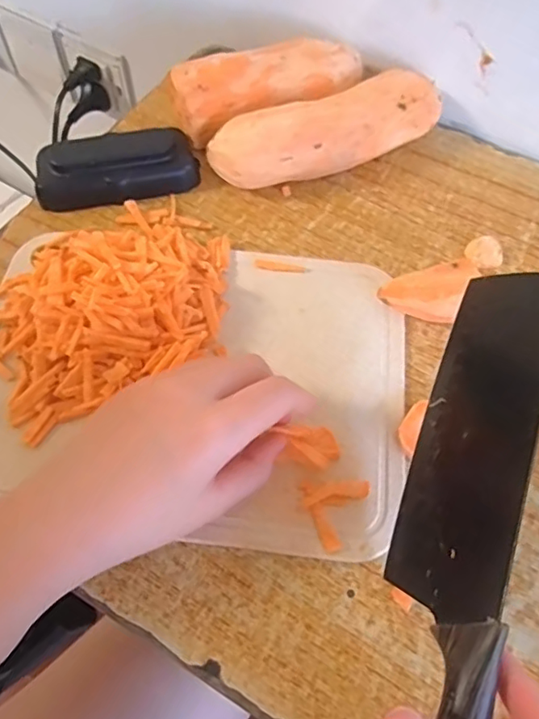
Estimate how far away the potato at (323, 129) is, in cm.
36.0
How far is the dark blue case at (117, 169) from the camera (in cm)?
35.4
